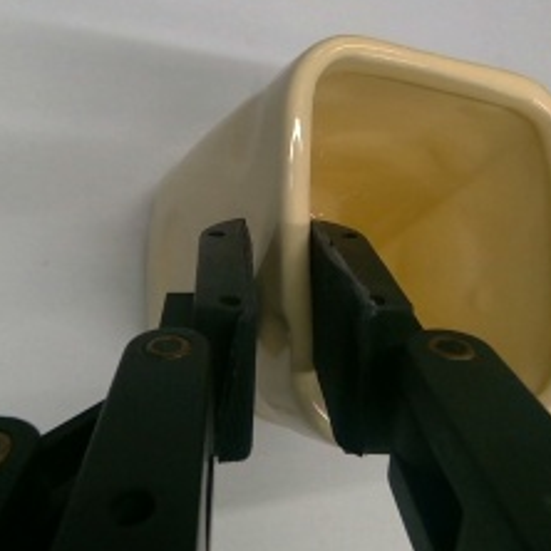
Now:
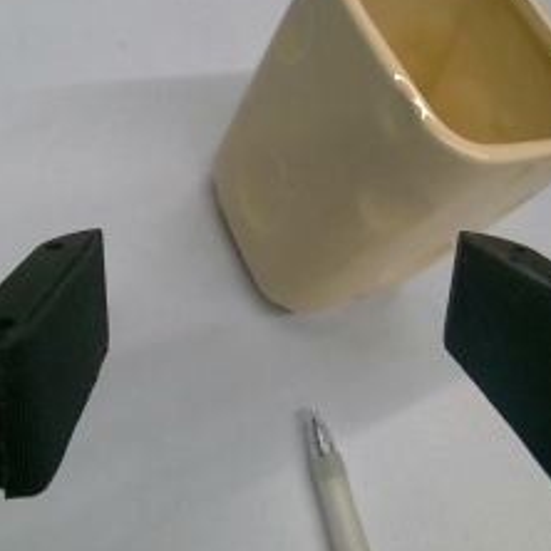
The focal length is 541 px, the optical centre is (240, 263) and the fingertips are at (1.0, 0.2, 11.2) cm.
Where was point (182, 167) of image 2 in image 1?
[133, 166]
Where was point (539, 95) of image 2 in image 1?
[525, 297]
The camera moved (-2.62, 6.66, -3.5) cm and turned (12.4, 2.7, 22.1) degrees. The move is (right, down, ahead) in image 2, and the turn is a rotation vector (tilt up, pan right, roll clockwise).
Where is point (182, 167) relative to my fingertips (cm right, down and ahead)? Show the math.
Same point in image 1: (133, 166)
Lens distortion: small
With the camera's turn undone = (133, 166) rotated by (-12.4, -2.7, -22.1) degrees = (101, 333)
Shift in y = 333 − 167 = 166 px
Pixels from centre = 333 − 263 = 70 px
Depth = (focal length × move down − pixels from centre × move ahead) ÷ shift = (541 × 6.66 − 70 × (-3.5)) ÷ 166 = (3603.06 − (-245)) ÷ 166 = 3848.06 ÷ 166 = 23.2 cm
Right of the camera = (x − centre x) × depth ÷ focal length = (182 − 240) × 23.2 ÷ 541 = -2.5 cm
Down from the camera = (y − centre y) × depth ÷ focal length = (167 − 263) × 23.2 ÷ 541 = -4.1 cm
From the fingertips = (right, down, depth) − fingertips = (-2.5, -4.1, 23.2) − (1.0, 0.2, 11.2) = (-3.5, -4.3, 12.0) cm
Between the fingers? no
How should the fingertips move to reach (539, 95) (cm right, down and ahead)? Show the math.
Same point in image 1: (525, 297)
Lens distortion: small
With the camera's turn undone = (525, 297) rotated by (-12.4, -2.7, -22.1) degrees = (512, 307)
Shift in y = 307 − 95 = 212 px
Pixels from centre = 307 − 263 = 44 px
Depth = (focal length × move down − pixels from centre × move ahead) ÷ shift = (541 × 6.66 − 44 × (-3.5)) ÷ 212 = (3603.06 − (-154)) ÷ 212 = 3757.06 ÷ 212 = 17.7 cm
Right of the camera ≈ 9.9 cm
Down from the camera ≈ -5.6 cm
From the fingertips = (right, down, depth) − fingertips = (9.9, -5.6, 17.7) − (1.0, 0.2, 11.2) = (8.9, -5.8, 6.5) cm
Between the fingers? no
